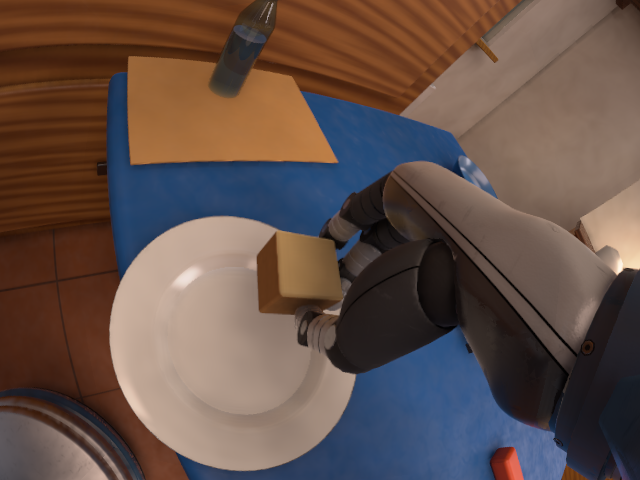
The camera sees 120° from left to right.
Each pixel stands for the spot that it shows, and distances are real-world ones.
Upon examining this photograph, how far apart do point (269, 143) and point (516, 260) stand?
444mm

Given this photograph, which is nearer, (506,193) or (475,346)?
(475,346)

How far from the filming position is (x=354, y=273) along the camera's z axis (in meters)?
0.244

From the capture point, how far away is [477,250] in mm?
86

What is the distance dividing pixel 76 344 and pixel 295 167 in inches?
35.90

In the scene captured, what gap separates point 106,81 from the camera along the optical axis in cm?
49.1

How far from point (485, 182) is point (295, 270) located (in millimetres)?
872

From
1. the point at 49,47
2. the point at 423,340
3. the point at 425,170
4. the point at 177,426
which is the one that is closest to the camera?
the point at 423,340

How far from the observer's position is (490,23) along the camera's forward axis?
0.739 metres

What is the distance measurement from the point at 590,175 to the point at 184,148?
11.670 feet

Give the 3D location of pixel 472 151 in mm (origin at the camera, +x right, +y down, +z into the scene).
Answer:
(1845, -1070, 3287)

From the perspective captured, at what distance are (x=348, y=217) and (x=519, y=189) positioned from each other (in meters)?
3.535

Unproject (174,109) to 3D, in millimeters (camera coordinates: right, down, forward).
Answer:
(-216, -194, 391)

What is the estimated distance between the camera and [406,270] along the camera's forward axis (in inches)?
4.05

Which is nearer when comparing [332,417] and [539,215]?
[332,417]

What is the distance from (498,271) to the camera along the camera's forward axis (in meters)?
0.077

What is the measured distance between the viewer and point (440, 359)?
46.3cm

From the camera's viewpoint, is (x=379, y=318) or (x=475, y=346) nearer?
(x=475, y=346)

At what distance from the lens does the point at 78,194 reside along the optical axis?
728 millimetres

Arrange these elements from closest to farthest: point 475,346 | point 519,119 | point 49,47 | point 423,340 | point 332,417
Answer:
point 475,346 < point 423,340 < point 332,417 < point 49,47 < point 519,119

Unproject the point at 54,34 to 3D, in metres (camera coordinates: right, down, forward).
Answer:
(-0.484, -0.375, 0.315)

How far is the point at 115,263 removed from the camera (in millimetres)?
929

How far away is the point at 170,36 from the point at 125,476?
101.2 centimetres
